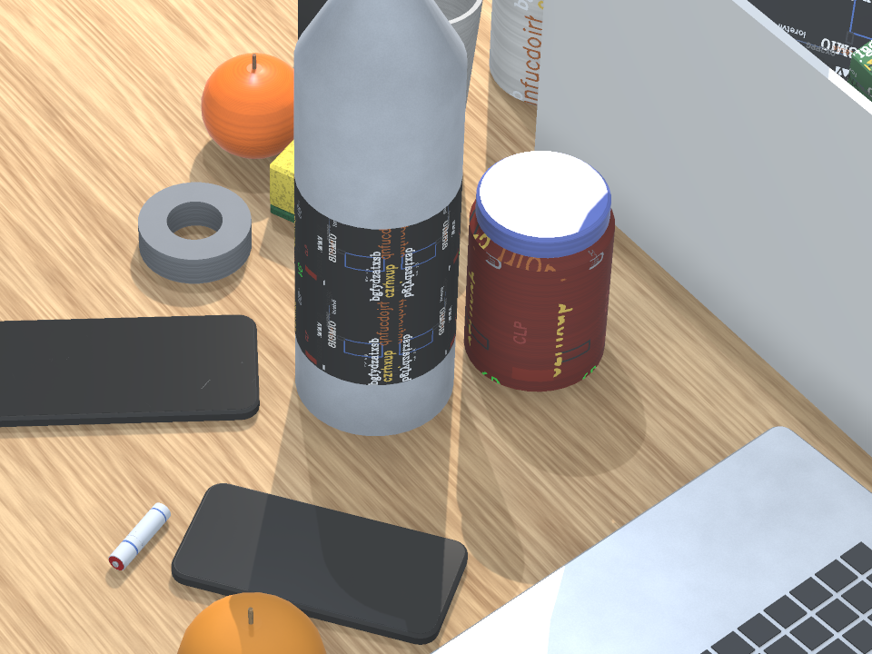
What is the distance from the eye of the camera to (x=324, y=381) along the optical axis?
181.7 cm

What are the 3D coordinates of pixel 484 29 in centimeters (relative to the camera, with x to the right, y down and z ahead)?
(3.0, -18.4, 207.9)

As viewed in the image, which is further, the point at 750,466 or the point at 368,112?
the point at 750,466

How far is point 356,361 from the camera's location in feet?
5.884

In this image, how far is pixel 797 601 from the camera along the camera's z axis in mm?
1742

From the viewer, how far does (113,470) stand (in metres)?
1.811

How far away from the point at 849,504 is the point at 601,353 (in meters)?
0.170

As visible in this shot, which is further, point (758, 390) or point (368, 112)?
point (758, 390)

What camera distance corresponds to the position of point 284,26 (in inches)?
81.74

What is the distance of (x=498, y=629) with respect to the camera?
1.723 metres

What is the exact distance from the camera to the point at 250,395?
6.041 ft

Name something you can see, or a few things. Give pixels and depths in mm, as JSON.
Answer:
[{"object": "battery", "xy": [139, 536], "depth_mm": 1764}]

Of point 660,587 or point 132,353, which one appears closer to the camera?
point 660,587

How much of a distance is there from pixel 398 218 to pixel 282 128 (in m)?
0.254

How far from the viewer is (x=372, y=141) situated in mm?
1681

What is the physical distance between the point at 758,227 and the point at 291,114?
11.70 inches

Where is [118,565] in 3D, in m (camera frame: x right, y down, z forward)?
(-0.166, 0.124, 1.756)

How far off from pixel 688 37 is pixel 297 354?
0.273m
